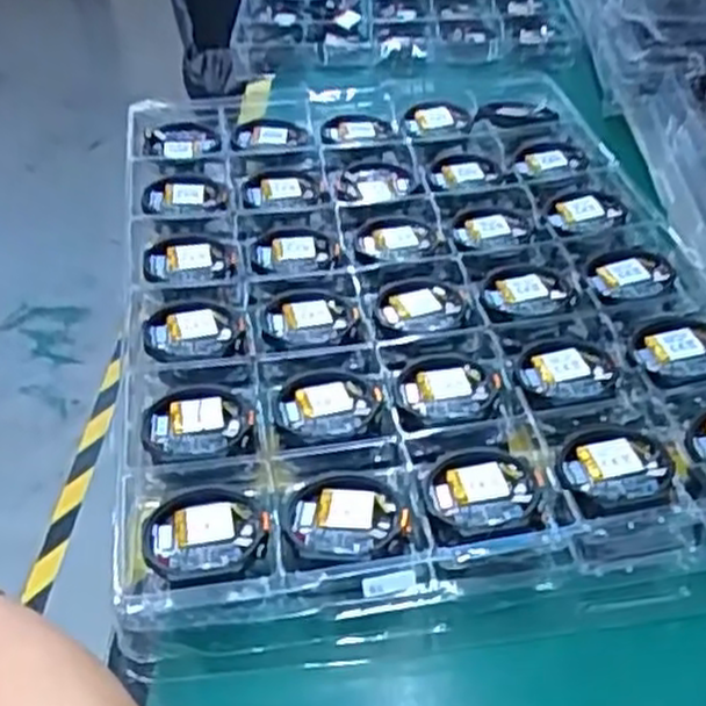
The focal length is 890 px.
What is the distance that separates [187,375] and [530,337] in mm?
171

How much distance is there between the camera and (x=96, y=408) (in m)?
1.719

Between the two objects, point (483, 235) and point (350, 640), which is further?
point (483, 235)

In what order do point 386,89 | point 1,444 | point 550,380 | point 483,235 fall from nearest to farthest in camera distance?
point 550,380 < point 483,235 < point 386,89 < point 1,444

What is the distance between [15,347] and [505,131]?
5.063 ft

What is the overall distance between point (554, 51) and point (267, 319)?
0.517 m

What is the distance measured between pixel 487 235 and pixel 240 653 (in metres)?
0.304

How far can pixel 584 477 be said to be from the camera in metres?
0.364

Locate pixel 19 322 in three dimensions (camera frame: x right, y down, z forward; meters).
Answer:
(-0.708, -0.054, 2.003)

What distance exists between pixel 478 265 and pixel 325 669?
26.3 centimetres

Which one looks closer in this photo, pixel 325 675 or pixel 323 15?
pixel 325 675

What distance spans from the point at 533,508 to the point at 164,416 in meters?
0.174

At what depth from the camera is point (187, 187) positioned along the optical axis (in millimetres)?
582

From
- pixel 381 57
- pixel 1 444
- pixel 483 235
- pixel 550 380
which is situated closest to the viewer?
pixel 550 380

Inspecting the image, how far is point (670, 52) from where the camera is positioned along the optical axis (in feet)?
2.204

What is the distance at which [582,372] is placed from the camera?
0.424 m

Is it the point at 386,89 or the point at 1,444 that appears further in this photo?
the point at 1,444

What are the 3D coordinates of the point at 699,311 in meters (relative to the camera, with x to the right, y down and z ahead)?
(0.180, -0.020, 0.458)

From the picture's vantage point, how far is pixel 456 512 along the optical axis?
0.354 metres

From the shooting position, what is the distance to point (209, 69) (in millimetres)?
1298

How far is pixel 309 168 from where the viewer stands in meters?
0.612

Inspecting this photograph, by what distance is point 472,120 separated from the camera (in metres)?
0.658

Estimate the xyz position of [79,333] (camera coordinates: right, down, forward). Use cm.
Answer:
(-56.9, -2.9, 195.2)
